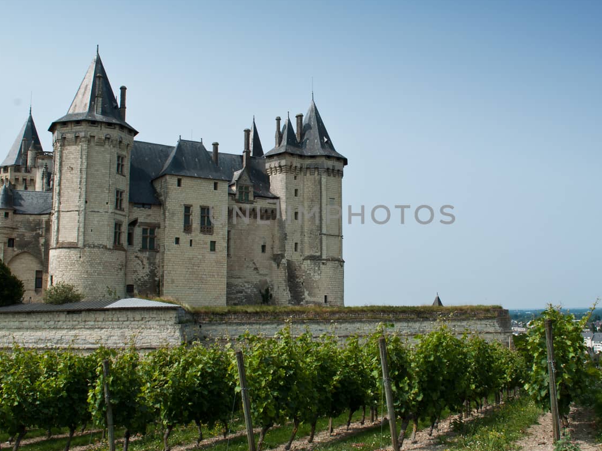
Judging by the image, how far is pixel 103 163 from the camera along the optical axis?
35068 mm

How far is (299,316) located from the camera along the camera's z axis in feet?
102

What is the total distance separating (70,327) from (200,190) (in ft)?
43.5

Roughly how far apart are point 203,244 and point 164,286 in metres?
3.23

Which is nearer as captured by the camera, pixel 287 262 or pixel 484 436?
pixel 484 436

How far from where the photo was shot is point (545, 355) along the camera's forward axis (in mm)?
13564

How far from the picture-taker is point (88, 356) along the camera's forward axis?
716 inches

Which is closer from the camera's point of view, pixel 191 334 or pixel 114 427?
pixel 114 427

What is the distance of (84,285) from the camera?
111ft

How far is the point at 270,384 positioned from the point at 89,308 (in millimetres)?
15524

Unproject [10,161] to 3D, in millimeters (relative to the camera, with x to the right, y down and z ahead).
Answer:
(-20957, -4601, 49715)

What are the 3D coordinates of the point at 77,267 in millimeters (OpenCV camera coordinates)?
(-10995, 2070, 33836)

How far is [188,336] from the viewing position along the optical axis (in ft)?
93.3

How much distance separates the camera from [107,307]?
2803cm

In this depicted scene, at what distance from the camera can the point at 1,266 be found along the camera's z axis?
102 feet

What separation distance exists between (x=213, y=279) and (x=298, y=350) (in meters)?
23.3

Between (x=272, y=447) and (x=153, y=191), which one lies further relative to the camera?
(x=153, y=191)

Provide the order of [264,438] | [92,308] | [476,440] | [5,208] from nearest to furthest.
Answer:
[476,440]
[264,438]
[92,308]
[5,208]

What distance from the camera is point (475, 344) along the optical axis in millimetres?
19652

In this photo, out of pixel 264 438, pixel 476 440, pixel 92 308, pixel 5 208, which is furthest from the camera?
pixel 5 208

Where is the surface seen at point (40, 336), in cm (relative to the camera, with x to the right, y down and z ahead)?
(-1071, 456, 2841)

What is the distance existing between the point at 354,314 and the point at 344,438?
1669 centimetres

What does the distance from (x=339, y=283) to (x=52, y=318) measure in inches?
741
